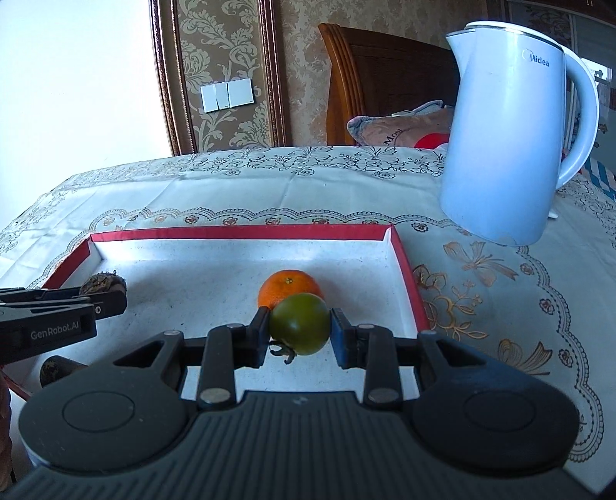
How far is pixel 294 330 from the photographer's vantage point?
123 millimetres

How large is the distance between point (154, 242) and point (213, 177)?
0.689 ft

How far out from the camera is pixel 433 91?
1281mm

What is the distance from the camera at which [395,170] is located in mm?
422

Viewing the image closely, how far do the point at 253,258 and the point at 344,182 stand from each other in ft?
0.640

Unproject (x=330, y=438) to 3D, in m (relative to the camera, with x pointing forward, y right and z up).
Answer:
(0.044, 0.006, -0.036)

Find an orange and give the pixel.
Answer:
(290, 290)

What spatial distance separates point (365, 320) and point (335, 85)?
1067 mm

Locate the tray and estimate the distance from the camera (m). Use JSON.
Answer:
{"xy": [408, 269], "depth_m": 0.187}

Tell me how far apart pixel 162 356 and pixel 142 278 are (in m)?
0.208

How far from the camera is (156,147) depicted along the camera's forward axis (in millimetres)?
806

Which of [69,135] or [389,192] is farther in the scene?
[69,135]

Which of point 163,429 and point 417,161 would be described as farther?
point 417,161

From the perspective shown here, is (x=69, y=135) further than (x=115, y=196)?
Yes

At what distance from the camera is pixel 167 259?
0.263 metres

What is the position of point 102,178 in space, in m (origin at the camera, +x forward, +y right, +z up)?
(0.552, -0.463, 0.154)

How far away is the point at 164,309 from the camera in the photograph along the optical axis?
21.5cm

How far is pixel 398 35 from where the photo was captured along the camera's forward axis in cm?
114.0

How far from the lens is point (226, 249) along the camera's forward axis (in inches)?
9.91

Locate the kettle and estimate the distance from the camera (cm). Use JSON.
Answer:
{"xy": [512, 146], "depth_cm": 21.2}
